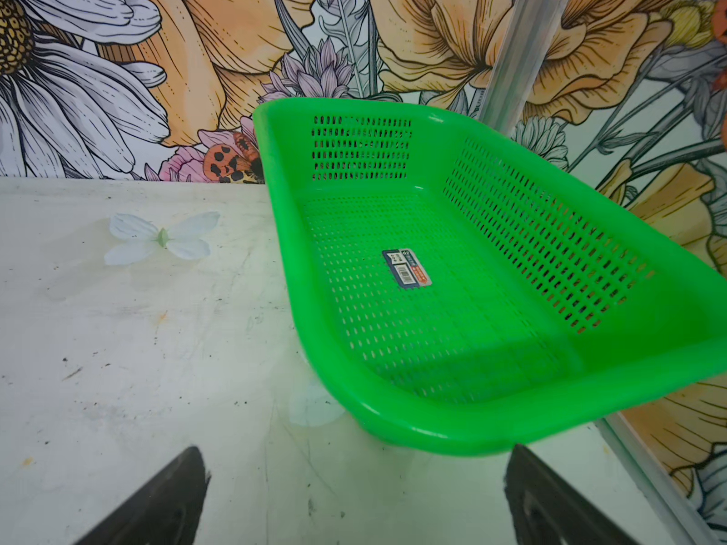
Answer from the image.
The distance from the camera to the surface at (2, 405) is 17.2 centimetres.
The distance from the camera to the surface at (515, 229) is 31.8 centimetres.
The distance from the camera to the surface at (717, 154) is 22.8 centimetres.
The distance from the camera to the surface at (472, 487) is 17.7 centimetres.
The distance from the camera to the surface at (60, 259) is 26.1 centimetres.
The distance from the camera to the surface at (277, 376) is 21.0 centimetres.
